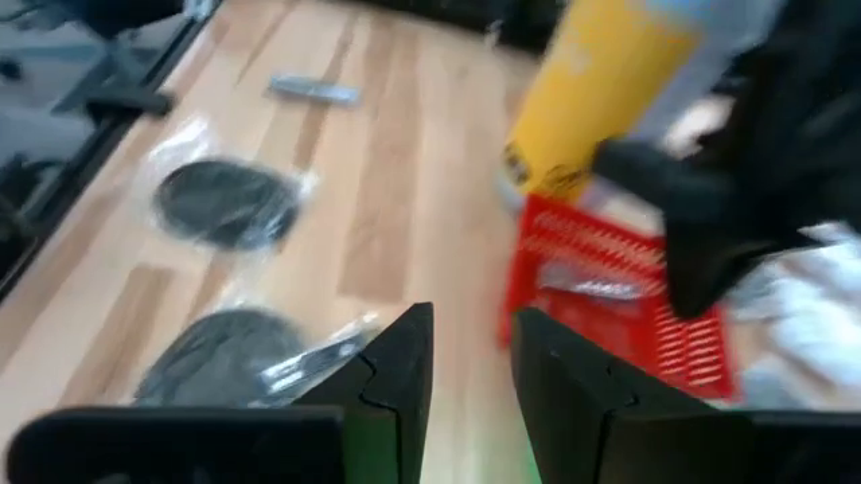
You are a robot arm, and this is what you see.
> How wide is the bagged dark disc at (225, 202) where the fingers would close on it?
0.099 metres
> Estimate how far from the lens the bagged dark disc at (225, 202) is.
0.318 metres
